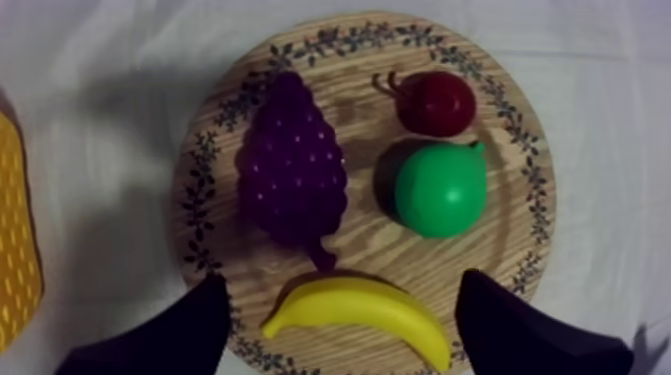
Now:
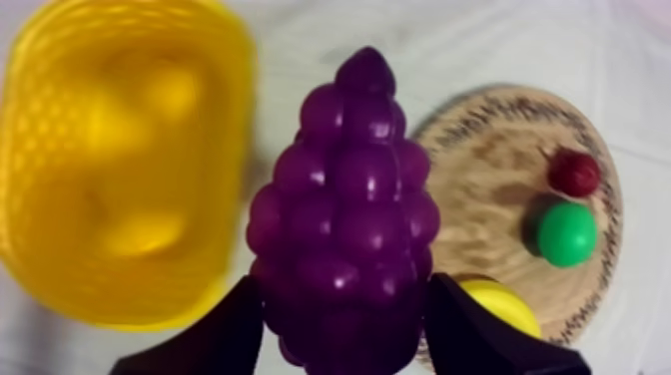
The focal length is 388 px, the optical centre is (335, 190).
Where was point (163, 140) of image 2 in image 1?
out of view
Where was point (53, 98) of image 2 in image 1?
out of view
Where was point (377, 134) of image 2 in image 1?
moved
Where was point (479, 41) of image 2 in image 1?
out of view
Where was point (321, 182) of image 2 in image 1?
moved
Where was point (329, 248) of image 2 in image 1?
moved
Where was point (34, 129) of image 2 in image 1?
out of view
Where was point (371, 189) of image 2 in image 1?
moved
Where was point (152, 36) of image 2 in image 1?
out of view
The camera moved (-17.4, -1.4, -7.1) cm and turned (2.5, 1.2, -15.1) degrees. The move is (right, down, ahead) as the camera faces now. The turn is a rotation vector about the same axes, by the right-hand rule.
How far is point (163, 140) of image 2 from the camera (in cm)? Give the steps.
Match in image 1: out of view, so can't triangulate
Depth by eye ≈ 32.4 cm
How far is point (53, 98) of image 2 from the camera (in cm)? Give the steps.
Match in image 1: out of view, so can't triangulate
Depth by eye ≈ 24.9 cm
